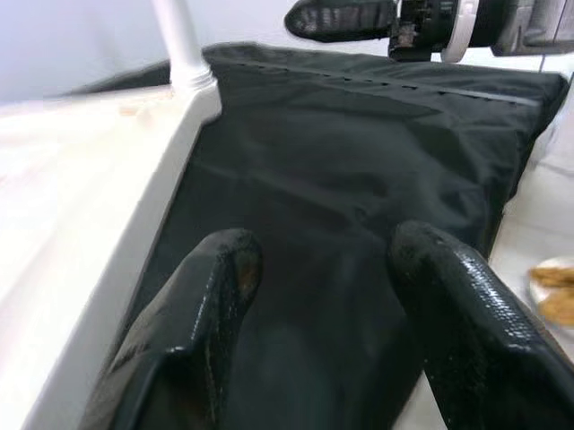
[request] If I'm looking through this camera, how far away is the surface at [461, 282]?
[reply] Approx. 67 mm
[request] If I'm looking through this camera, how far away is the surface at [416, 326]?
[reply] Approx. 84 mm
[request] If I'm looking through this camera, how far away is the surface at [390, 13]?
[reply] Approx. 242 mm
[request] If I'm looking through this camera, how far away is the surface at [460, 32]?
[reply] Approx. 233 mm
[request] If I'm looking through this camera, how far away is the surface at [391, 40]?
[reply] Approx. 250 mm
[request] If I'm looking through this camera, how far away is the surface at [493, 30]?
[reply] Approx. 232 mm
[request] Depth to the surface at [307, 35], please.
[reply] Approx. 256 mm
